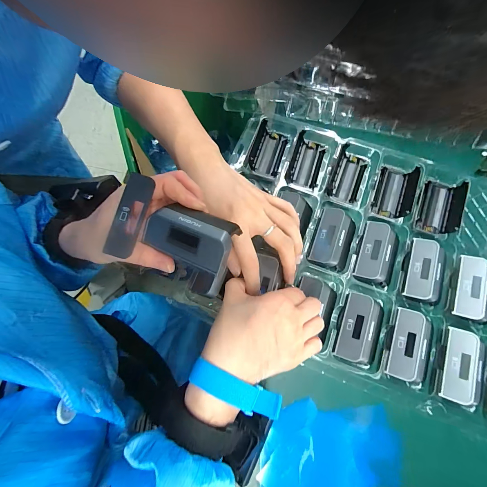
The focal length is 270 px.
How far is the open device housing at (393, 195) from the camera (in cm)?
35.4
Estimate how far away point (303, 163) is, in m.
0.36
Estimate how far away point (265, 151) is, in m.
0.36
